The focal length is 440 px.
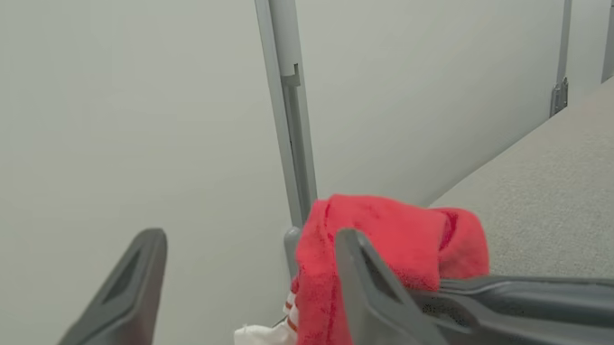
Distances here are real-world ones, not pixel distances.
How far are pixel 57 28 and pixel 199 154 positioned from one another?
22.8 centimetres

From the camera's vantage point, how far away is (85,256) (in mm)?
505

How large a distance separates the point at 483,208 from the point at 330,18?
39.8 centimetres

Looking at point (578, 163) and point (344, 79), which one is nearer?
point (578, 163)

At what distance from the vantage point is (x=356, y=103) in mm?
827

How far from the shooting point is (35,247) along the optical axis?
463 mm

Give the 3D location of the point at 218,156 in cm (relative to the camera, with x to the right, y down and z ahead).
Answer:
(-12.5, -2.3, 62.7)

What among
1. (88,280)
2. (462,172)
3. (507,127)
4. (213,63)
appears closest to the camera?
(88,280)

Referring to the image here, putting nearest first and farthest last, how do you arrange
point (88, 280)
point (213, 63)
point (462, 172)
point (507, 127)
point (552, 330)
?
1. point (552, 330)
2. point (88, 280)
3. point (213, 63)
4. point (462, 172)
5. point (507, 127)

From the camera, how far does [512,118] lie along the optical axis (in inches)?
52.30

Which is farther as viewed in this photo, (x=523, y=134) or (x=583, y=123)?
(x=523, y=134)

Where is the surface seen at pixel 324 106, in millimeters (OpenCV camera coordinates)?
(29, -112, 769)

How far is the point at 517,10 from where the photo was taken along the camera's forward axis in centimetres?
121.1

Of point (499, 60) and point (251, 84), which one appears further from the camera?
point (499, 60)

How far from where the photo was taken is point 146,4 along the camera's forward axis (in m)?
0.52

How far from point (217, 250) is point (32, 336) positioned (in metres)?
0.27

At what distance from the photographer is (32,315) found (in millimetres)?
468

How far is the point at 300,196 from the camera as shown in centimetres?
77.0

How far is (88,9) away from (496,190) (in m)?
0.51

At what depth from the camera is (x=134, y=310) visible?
8.0 cm

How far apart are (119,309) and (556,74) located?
1674 mm

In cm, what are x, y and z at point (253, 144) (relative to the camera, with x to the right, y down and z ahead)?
(-8.1, -4.3, 66.8)

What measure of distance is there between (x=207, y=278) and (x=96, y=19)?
37.8cm
